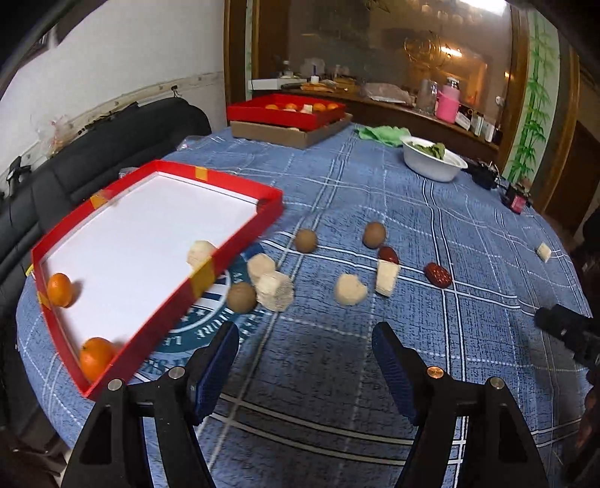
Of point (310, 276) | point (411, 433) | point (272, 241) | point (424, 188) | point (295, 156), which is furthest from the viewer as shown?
point (295, 156)

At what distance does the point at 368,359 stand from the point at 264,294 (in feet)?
0.28

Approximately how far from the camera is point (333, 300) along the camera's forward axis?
17.9cm

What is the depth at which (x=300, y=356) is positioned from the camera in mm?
146

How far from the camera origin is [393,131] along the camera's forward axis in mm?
506

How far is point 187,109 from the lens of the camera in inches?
37.43

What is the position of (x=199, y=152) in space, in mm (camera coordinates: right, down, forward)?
(-209, -232, 397)

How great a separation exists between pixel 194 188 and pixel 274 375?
0.884ft

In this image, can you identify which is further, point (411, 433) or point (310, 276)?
point (310, 276)

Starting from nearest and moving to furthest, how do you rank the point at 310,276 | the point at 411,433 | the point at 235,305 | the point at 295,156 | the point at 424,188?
the point at 411,433, the point at 235,305, the point at 310,276, the point at 424,188, the point at 295,156

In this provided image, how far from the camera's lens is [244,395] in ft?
0.41

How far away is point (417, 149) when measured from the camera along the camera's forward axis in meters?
0.36

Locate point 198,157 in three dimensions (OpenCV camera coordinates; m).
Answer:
(-0.197, -0.208, 0.377)

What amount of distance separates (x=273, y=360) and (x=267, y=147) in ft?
1.34

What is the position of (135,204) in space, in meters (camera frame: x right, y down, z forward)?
(-0.235, -0.088, 0.256)

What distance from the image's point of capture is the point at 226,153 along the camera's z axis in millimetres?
392

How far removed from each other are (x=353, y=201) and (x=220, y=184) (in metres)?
0.17

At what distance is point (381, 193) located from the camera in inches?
11.90

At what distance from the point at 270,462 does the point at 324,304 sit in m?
0.12

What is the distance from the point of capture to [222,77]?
1163 millimetres

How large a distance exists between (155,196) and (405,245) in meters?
0.33

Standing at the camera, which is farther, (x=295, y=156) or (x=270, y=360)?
(x=295, y=156)
